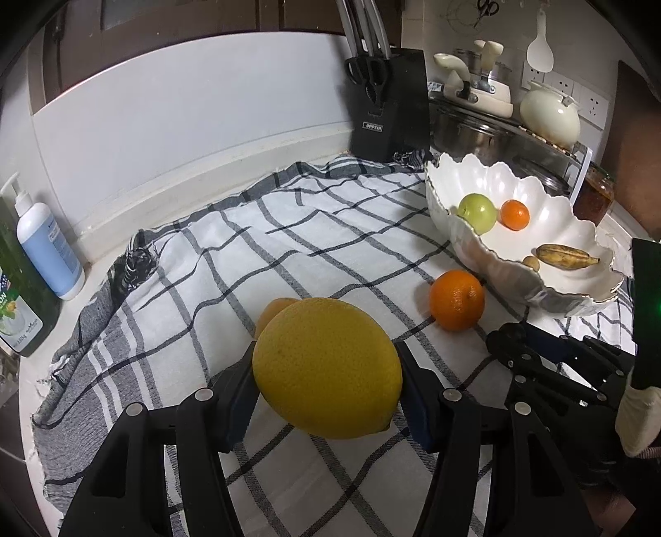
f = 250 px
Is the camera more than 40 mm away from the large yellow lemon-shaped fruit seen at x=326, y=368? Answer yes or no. Yes
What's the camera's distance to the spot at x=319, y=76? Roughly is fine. 335 mm
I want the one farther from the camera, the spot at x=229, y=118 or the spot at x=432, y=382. The spot at x=229, y=118
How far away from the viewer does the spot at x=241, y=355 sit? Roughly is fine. 175 mm
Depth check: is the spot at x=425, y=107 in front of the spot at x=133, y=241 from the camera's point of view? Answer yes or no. No
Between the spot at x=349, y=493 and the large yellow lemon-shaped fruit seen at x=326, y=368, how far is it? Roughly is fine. 105 mm
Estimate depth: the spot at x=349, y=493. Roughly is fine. 110 mm
